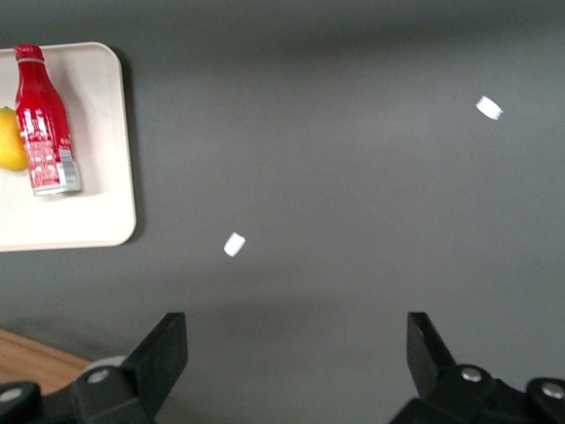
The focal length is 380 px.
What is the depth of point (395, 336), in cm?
50.0
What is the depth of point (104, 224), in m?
0.502
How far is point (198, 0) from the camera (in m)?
0.488
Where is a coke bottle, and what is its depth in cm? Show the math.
Position in the image: (44, 122)
Edge pixels: (27, 45), (58, 193)
Apparent size = √((58 - 27)² + (193 - 45)²) = 151 px
Actual size ≈ 18.4 cm
Distance from the camera = focal length · actual size / apparent size = 380 · 18.4 / 151 = 46.3 cm
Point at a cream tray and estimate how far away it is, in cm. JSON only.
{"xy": [105, 132], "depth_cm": 49.8}
